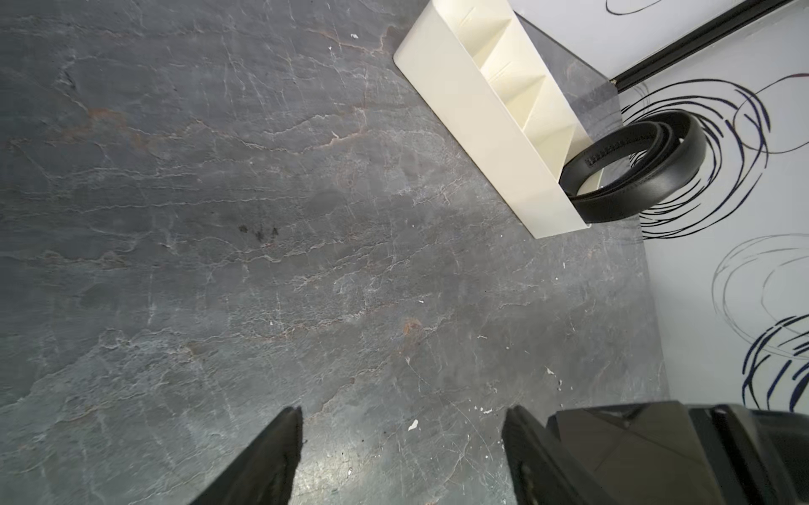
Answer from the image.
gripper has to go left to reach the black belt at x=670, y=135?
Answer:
Nope
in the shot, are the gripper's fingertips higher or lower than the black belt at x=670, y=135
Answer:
The gripper's fingertips are lower in the shot.
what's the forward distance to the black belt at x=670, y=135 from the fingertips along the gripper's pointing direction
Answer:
Around 244mm forward.
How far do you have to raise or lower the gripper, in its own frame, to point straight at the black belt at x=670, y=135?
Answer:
You'd move 60mm up.
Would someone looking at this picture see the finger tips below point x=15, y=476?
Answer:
Nope.
